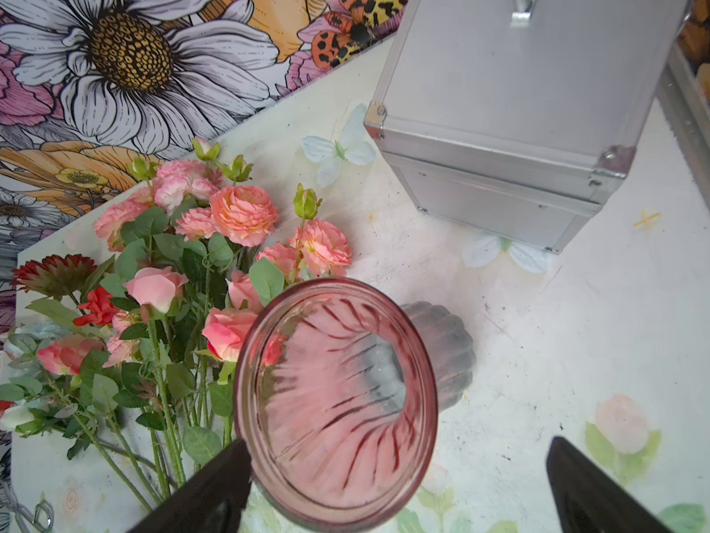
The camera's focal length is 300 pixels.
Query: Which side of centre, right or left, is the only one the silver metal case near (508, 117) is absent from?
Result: Left.
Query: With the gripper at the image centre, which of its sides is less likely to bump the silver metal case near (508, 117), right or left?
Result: Left.
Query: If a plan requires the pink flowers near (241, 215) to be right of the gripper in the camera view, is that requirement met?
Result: No.
